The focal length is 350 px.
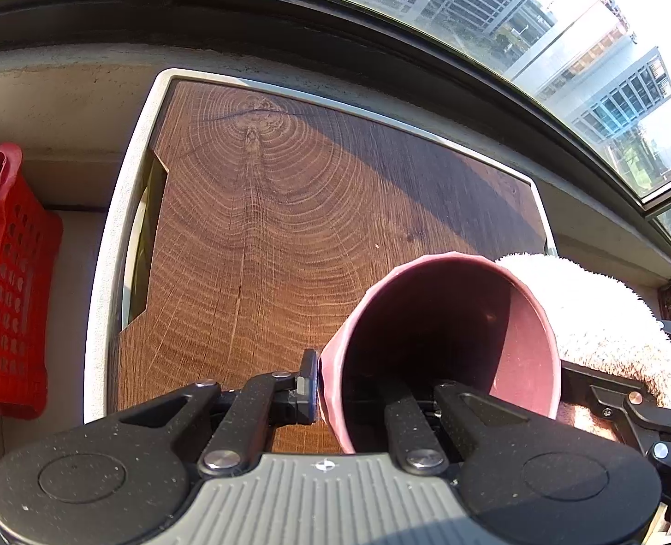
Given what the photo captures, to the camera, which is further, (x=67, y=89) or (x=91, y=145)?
(x=91, y=145)

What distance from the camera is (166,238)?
0.538 ft

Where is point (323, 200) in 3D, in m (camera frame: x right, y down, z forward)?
(-0.007, -0.045, 0.215)

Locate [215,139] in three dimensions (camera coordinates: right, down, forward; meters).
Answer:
(-0.075, -0.084, 0.196)

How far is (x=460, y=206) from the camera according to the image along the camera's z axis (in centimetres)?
27.3

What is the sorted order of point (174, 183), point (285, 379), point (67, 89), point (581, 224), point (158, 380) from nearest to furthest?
point (285, 379) < point (158, 380) < point (174, 183) < point (67, 89) < point (581, 224)

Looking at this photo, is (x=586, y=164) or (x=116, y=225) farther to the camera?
(x=586, y=164)

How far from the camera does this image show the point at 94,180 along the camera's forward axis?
0.301 metres

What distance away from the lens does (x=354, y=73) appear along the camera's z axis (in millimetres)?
296

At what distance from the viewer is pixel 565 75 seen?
34.7 cm

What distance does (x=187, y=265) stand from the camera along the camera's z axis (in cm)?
16.4

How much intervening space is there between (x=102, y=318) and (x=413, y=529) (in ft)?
0.504

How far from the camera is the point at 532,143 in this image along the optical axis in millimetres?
403

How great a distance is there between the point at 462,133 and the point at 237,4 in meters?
0.274

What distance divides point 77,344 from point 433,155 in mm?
411

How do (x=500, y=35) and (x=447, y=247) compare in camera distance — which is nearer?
(x=447, y=247)

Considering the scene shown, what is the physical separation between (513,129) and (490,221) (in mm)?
193

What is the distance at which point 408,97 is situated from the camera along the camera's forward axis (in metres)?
0.328

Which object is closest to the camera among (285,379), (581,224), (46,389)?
(285,379)

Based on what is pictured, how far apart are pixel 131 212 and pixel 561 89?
1.786ft

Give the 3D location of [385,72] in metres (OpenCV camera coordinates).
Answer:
(0.051, -0.198, 0.300)

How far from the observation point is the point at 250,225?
0.615ft

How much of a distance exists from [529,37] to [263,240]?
0.404 m
